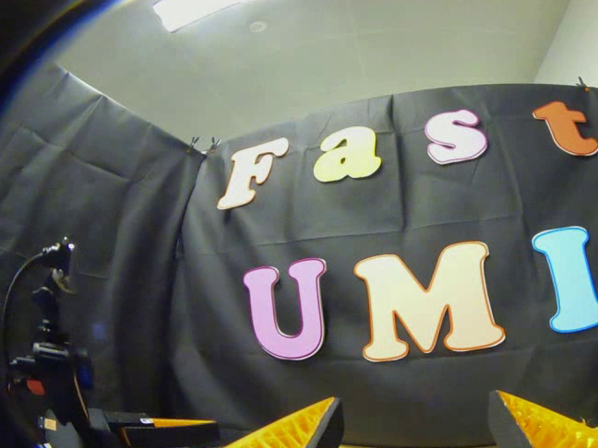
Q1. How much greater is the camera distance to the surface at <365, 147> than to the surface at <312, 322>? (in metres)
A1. 0.175 m behind.

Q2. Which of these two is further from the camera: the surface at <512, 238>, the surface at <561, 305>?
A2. Looks like the surface at <512, 238>.

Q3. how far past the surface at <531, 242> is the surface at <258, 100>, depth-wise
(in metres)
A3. Estimated 1.193 m.

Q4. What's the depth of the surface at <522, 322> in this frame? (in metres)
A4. 0.509 m or so.

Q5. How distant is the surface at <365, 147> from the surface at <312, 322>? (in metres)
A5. Roughly 0.648 m in a straight line.

